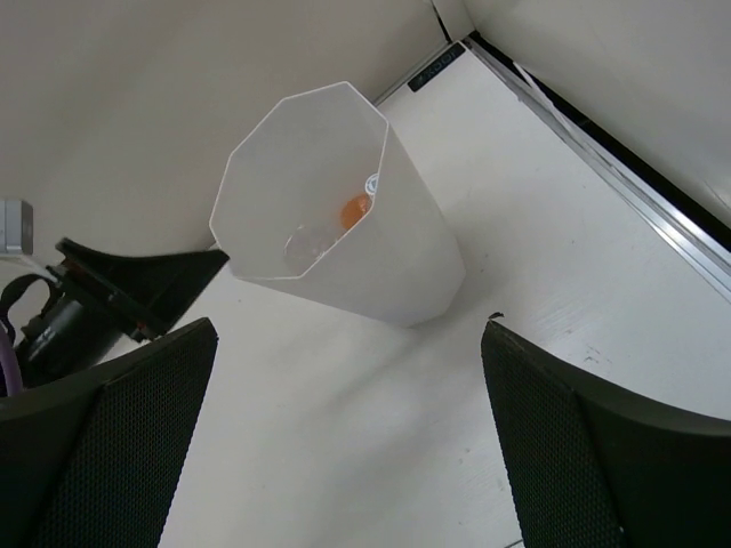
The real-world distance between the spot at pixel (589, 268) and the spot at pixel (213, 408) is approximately 0.65m.
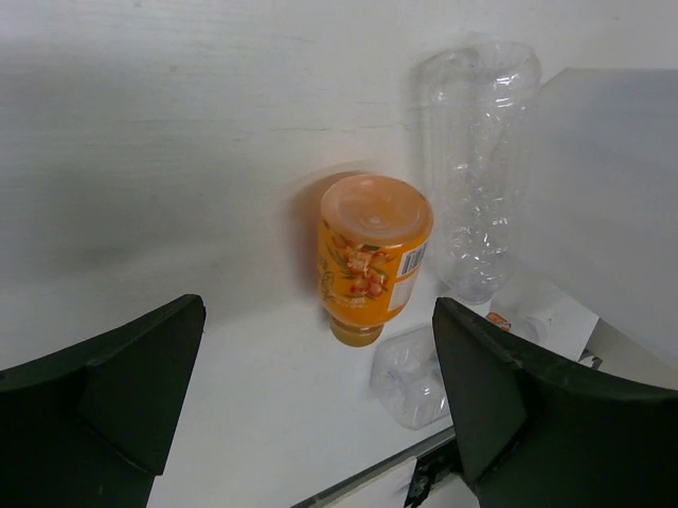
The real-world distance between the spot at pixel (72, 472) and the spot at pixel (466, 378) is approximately 0.09m.
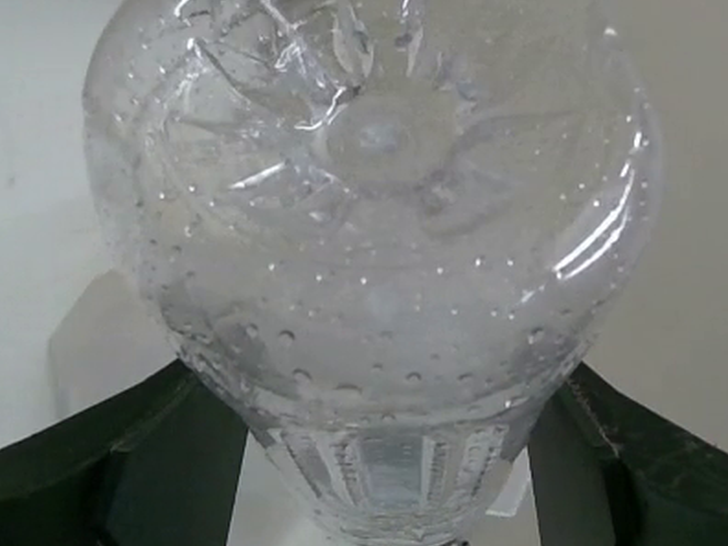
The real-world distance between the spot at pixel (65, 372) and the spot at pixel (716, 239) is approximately 0.54m.
